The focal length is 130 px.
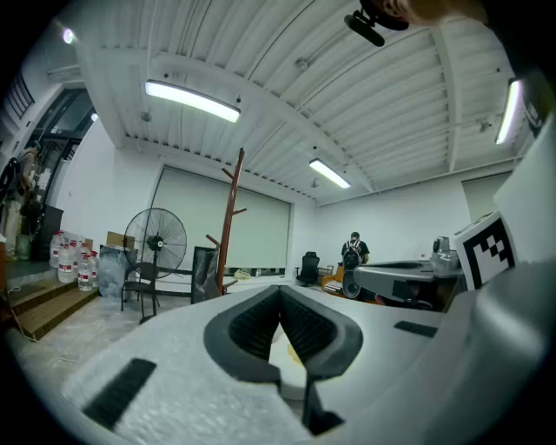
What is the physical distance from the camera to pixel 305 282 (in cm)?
338.1

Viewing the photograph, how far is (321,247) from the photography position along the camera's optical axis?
4081mm

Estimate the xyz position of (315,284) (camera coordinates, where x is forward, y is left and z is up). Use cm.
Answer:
(347.2, -108.4, -181.7)

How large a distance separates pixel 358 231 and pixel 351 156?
2037 mm

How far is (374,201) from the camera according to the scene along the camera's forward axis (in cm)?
298.7

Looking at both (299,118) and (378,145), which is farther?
(378,145)

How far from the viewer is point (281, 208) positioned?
3.950 metres

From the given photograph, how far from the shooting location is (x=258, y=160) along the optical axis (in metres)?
2.658

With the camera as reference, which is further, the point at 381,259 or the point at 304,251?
the point at 304,251

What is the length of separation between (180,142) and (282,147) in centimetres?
206.8

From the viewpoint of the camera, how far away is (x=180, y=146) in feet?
7.017

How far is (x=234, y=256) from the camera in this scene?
117.81 inches

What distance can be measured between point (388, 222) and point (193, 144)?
15.378 feet

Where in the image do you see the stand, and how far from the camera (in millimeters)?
[228,221], 660 millimeters

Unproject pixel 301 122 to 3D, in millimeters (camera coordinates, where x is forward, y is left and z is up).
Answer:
(1491, -318, 1315)

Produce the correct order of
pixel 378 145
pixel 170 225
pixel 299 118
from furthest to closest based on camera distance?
pixel 378 145, pixel 299 118, pixel 170 225

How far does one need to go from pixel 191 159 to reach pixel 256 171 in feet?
5.019

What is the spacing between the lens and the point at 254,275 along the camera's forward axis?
10.569 feet
